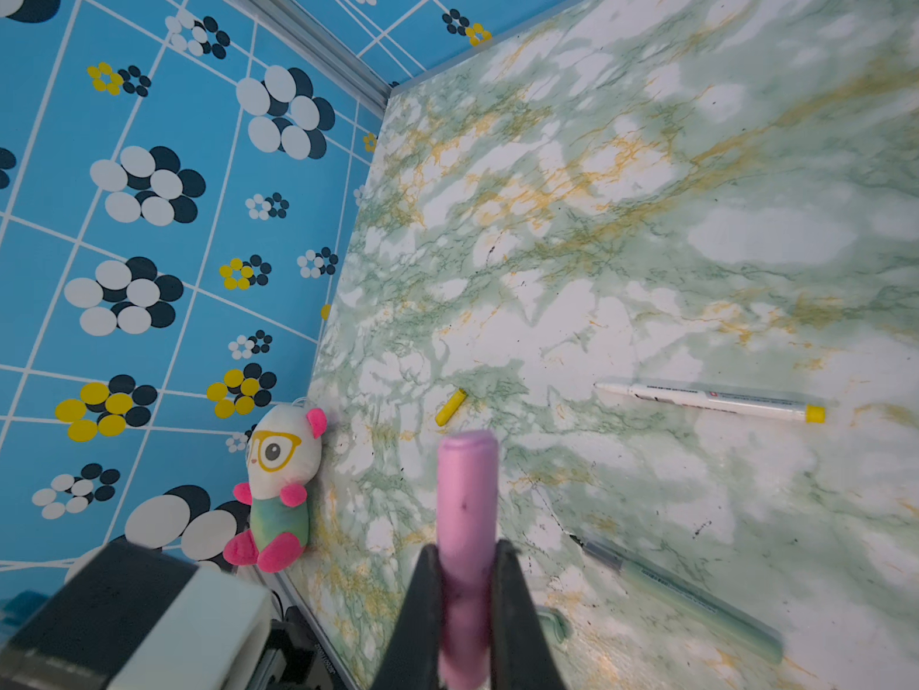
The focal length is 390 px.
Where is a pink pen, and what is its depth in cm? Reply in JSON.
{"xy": [467, 451], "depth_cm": 7.8}
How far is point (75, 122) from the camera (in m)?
0.45
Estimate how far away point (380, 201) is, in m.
0.59
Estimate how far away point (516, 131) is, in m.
0.42
